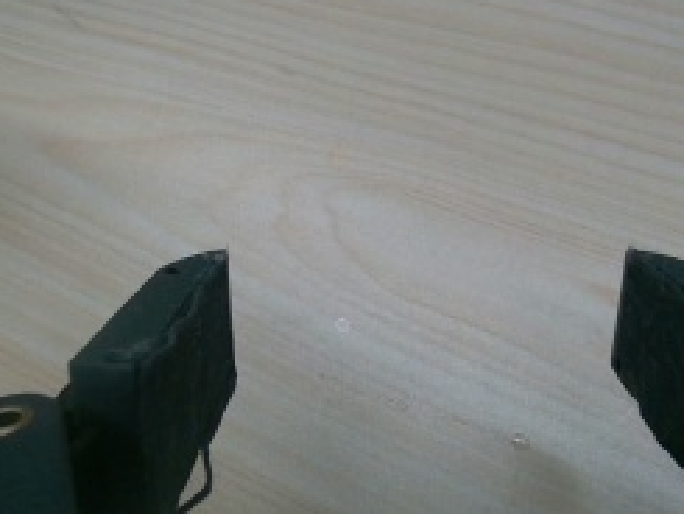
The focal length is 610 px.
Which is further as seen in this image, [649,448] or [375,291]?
[375,291]

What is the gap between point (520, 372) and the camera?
0.13 m

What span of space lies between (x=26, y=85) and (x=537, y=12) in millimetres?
172

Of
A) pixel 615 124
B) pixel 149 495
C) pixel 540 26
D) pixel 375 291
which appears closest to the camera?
pixel 149 495

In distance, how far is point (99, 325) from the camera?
14.4cm

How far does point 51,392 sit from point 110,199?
55 mm

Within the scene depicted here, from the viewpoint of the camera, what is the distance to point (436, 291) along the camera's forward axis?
142 millimetres

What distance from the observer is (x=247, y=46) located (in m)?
0.20

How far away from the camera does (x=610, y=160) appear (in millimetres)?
162

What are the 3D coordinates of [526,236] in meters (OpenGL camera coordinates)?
(0.046, 0.005, -0.149)

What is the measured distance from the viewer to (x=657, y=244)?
14.5 cm

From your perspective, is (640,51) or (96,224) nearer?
(96,224)

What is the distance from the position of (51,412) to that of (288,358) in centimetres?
7.3

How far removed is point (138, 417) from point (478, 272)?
9.6 centimetres

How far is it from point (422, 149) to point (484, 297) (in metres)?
0.05

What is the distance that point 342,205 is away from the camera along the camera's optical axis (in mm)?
159

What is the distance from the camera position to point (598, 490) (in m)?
0.11

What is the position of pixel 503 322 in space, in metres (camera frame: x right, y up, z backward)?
(0.037, -0.015, -0.136)

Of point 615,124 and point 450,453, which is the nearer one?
point 450,453

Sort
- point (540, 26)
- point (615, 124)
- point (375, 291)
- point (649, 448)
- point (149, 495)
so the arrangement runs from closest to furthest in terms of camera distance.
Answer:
1. point (149, 495)
2. point (649, 448)
3. point (375, 291)
4. point (615, 124)
5. point (540, 26)

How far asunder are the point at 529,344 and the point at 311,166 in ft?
0.25

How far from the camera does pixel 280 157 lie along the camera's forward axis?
171 millimetres

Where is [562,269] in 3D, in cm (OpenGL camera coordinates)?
(5.3, -0.3, -14.3)
